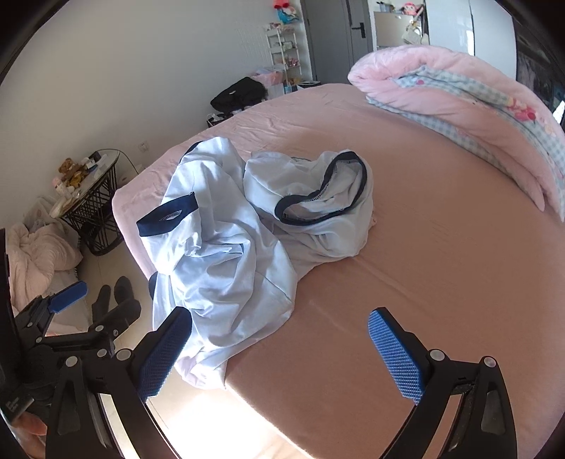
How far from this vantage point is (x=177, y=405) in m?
0.671

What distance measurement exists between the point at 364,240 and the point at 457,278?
0.175 m

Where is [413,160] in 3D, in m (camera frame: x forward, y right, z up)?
(0.465, 0.345, 0.223)

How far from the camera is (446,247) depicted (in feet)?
0.984

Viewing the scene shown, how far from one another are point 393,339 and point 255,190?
253mm

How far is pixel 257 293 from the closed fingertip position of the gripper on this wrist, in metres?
0.162

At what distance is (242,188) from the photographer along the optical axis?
0.319 m

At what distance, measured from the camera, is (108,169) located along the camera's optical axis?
1024mm

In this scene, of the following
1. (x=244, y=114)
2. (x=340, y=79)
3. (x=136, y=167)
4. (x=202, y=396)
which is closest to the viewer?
(x=202, y=396)

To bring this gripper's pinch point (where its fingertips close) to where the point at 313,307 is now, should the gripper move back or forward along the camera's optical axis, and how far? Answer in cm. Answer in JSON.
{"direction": "forward", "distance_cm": 14.9}

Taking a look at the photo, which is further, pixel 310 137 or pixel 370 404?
pixel 310 137

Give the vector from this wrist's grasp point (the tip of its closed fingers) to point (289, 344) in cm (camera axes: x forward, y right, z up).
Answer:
(12.2, 0.8, -8.6)

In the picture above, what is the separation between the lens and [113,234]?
137.6 centimetres

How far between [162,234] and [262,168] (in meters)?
0.176

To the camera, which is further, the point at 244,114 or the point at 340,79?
the point at 340,79

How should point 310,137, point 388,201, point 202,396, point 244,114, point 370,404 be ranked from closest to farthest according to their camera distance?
point 370,404, point 388,201, point 310,137, point 202,396, point 244,114

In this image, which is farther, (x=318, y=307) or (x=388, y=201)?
(x=388, y=201)

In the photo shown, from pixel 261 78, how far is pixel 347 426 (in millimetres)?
2520

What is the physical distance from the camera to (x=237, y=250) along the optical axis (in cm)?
29.1

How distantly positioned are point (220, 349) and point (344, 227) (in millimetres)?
230

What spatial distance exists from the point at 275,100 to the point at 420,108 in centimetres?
70.0

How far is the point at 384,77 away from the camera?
0.536 metres

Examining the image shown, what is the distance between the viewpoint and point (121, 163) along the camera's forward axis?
146.0 centimetres

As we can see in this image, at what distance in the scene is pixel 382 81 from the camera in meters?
0.544

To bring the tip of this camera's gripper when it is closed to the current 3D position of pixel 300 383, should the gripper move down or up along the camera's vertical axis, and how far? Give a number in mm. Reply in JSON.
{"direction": "down", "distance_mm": 124}

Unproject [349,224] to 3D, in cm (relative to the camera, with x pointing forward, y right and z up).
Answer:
(28.5, 9.2, 2.8)

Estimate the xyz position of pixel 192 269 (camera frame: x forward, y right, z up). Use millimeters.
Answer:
(292, -128, -34)
